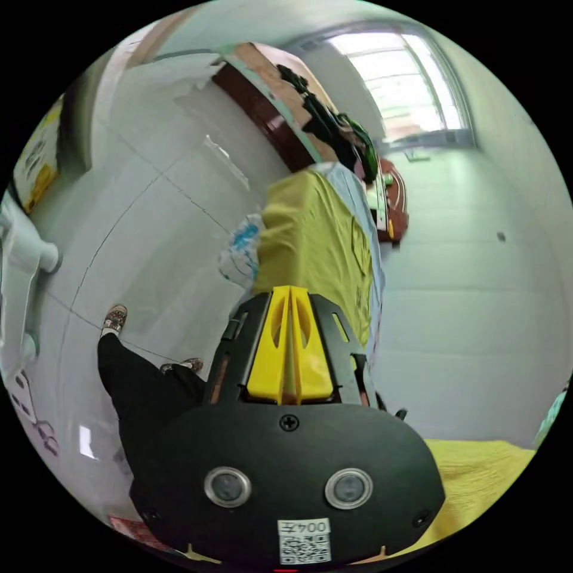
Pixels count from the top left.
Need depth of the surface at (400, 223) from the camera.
Approximately 277 cm

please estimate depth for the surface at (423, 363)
Approximately 146 cm

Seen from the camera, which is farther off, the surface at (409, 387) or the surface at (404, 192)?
The surface at (404, 192)

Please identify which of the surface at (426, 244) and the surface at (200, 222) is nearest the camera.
The surface at (200, 222)

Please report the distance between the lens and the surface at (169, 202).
Approximately 118 cm

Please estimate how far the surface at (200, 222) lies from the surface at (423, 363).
Approximately 283 cm

